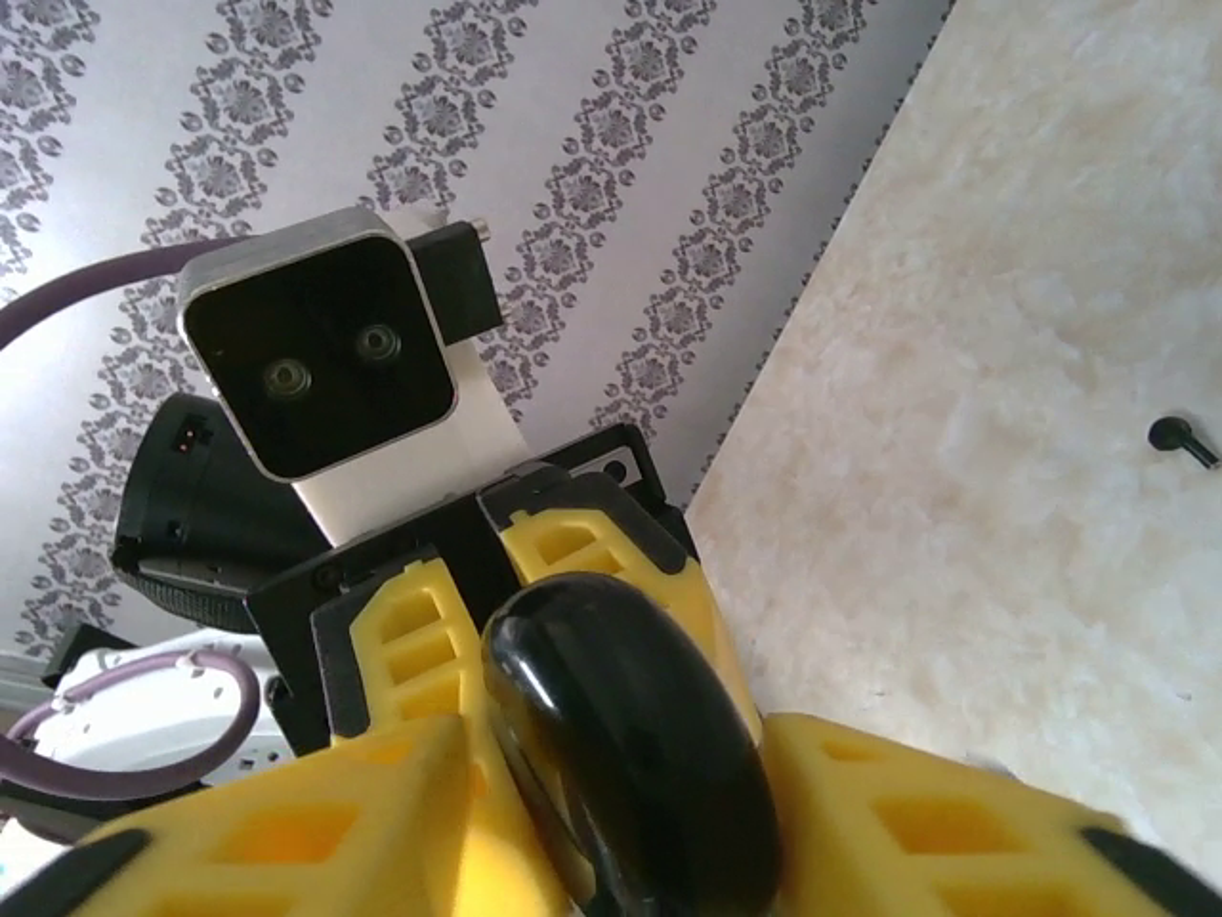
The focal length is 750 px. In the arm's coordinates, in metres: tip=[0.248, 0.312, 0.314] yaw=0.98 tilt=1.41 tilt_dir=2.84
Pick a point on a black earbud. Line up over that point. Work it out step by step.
Black earbud: at (1173, 434)
Spot straight below the gripper: (616, 750)
Error right in the image ≈ 0.013 m
Error up in the image ≈ 0.207 m
Image right, in the arm's axes = (cos(yaw), sin(yaw)) = (cos(0.98), sin(0.98)) = (0.557, 0.830)
Image up, in the arm's axes = (-sin(yaw), cos(yaw)) = (-0.830, 0.557)
Move = error right × image right + error up × image up = 0.013 × (0.557, 0.830) + 0.207 × (-0.830, 0.557) = (-0.165, 0.126) m
Goal = tip + move = (0.248, 0.312) + (-0.165, 0.126) = (0.083, 0.438) m
Distance to move = √((-0.165)² + 0.126²) = 0.208 m
Lined up to begin with (within 0.02 m)? 0.208 ≥ 0.02, so no
